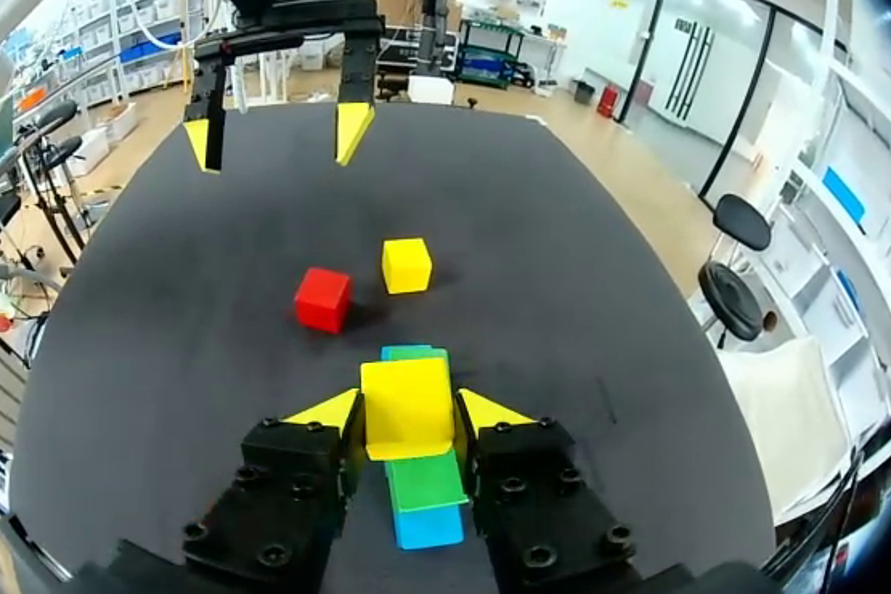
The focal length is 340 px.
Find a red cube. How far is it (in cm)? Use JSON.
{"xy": [323, 297], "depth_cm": 21.3}
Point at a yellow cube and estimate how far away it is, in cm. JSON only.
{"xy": [405, 257], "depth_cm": 24.7}
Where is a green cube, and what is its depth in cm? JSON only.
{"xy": [423, 484], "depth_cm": 11.7}
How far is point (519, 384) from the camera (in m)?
0.218
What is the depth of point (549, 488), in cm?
6.1
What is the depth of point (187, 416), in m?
0.164
